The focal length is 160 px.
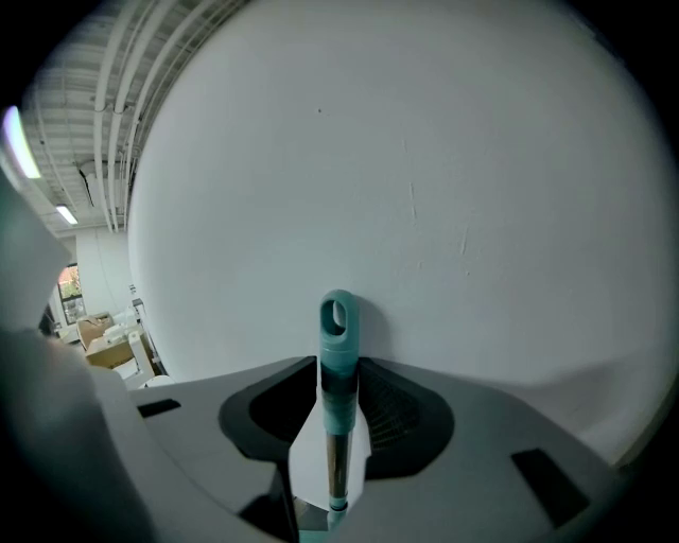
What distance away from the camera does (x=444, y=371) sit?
7.6 cm

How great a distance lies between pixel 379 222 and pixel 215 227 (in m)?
0.16

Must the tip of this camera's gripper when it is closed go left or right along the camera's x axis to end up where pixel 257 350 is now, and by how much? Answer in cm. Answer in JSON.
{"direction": "left", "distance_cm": 6.8}

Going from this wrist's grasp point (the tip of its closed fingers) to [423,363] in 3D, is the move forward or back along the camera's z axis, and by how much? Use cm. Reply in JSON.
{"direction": "back", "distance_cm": 2.5}

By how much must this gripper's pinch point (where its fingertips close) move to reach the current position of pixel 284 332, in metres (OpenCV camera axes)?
(-0.033, -0.009, 0.012)

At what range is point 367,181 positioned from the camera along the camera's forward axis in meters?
0.08

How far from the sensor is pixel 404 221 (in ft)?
0.25

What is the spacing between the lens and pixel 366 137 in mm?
74

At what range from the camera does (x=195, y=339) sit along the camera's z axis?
19.8cm

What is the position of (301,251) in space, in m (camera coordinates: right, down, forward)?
(-0.022, -0.016, 0.101)

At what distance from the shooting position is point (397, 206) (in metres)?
0.07

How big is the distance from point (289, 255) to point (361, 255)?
5.0 centimetres

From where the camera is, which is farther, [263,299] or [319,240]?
[263,299]

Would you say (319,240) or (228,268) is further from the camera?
(228,268)

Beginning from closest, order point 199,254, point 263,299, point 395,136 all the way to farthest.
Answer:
point 395,136 < point 263,299 < point 199,254

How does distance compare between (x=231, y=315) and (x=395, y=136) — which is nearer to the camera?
(x=395, y=136)

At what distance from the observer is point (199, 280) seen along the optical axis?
15.9 centimetres

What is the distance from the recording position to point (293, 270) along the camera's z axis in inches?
4.18

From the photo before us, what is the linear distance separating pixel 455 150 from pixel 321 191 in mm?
78

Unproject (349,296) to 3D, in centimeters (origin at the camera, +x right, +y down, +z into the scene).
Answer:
(0.8, 1.2, 9.1)

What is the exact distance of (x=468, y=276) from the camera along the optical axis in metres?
0.07

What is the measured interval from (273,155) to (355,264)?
0.10 m

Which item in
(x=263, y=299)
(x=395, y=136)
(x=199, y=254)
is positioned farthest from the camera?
(x=199, y=254)

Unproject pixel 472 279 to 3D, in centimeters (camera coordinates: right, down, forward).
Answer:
(6.8, 0.2, 6.6)

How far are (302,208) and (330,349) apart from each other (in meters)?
0.09

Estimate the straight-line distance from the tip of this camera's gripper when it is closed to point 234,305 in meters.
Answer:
0.10

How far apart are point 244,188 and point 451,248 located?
0.506ft
